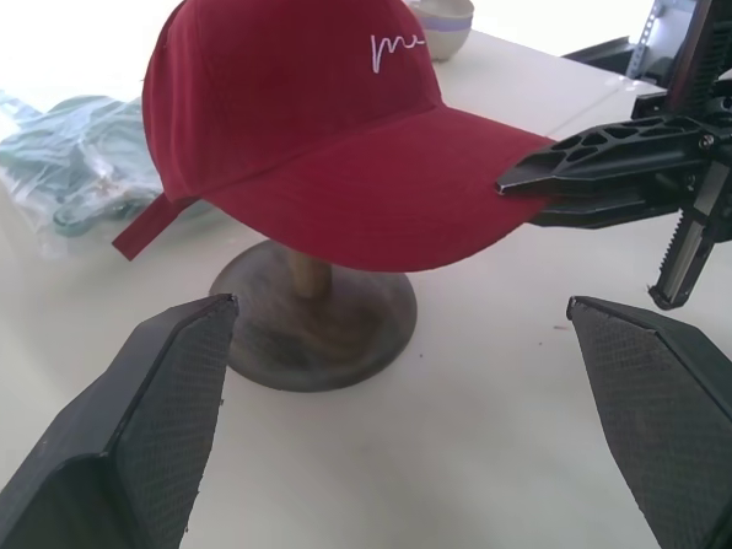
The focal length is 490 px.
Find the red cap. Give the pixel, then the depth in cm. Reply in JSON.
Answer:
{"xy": [299, 113], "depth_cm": 20.7}

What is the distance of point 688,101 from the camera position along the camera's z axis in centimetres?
17.3

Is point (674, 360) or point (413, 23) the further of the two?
point (413, 23)

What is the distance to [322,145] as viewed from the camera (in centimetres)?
21.1

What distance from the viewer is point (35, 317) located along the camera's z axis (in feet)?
1.088

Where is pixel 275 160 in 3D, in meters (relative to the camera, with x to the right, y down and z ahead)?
(-0.039, -0.049, 0.208)

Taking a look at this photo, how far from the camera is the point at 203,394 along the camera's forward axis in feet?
0.267

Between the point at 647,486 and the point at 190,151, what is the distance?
0.197 metres

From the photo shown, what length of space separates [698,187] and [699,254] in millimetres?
33

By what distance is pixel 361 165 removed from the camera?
0.202m

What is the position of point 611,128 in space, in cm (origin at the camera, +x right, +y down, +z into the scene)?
(8.8, -5.3, 17.4)

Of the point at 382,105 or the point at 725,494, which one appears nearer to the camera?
the point at 725,494

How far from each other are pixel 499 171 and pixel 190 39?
0.137 metres

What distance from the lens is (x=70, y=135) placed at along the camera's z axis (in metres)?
0.393

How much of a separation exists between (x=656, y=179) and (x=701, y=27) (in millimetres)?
53

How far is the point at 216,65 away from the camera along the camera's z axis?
19.7cm

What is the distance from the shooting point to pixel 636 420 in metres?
0.078

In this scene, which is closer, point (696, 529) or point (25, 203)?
point (696, 529)
